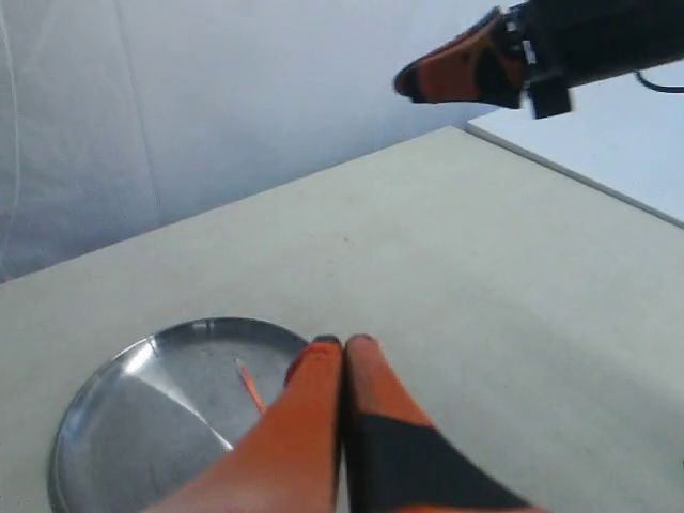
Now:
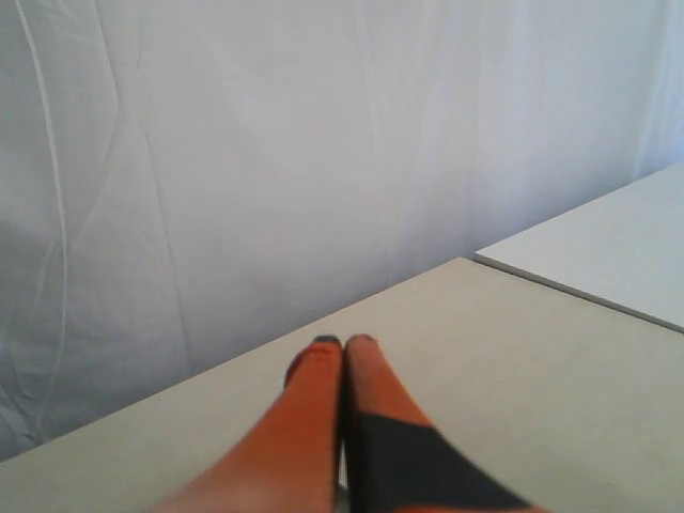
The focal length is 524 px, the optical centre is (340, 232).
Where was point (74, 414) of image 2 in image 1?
[37, 253]
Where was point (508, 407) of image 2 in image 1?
[481, 279]
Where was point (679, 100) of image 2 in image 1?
out of view
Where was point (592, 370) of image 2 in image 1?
[570, 249]
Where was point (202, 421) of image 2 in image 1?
[170, 271]
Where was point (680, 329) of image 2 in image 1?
[665, 216]
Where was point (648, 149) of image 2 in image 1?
hidden
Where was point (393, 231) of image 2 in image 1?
[384, 90]
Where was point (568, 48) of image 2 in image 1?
out of view
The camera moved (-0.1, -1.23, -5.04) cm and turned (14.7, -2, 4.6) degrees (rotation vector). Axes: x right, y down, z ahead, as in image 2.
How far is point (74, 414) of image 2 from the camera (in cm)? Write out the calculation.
Same point in image 1: (37, 253)
Lens distortion: small
With the camera's turn undone = (37, 253) rotated by (-14.7, 2, -4.6) degrees = (55, 415)
Disparity in x = 55 - 74 = -19 px
Pixels from centre = 55 - 340 = -285 px
Depth = (focal length · move right - pixels from centre · move ahead) / disparity = (524 · (-0.1) - (-285) · (-5.04)) / (-19) = (-52.4 - 1436.4) / (-19) = -1488.8 / (-19) = 78.4 cm
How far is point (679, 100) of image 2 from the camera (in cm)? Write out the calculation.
Same point in image 1: out of view, so can't triangulate
Depth ≈ 169.1 cm
